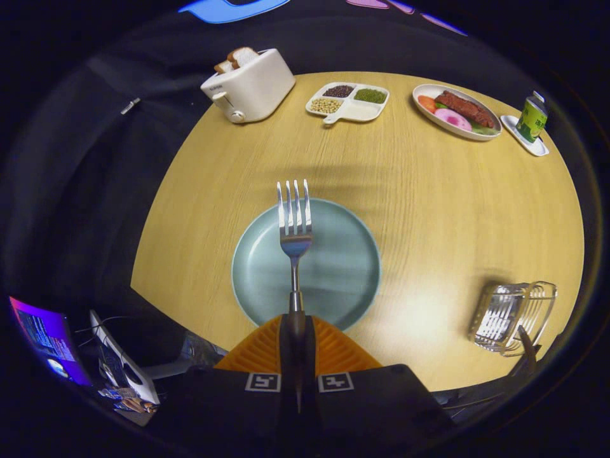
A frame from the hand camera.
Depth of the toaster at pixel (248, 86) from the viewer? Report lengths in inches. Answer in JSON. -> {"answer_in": 12.4}
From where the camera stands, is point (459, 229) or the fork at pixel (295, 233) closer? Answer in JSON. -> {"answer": "fork at pixel (295, 233)"}
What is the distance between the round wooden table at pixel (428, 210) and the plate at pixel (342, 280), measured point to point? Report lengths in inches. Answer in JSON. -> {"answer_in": 6.5}
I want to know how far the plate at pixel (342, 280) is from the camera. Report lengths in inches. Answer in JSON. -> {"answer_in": 10.1}
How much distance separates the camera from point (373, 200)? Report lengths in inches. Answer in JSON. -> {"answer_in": 11.2}
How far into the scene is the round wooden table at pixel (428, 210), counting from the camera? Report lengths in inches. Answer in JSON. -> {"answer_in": 10.1}
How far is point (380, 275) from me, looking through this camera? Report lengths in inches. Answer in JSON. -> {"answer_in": 9.0}
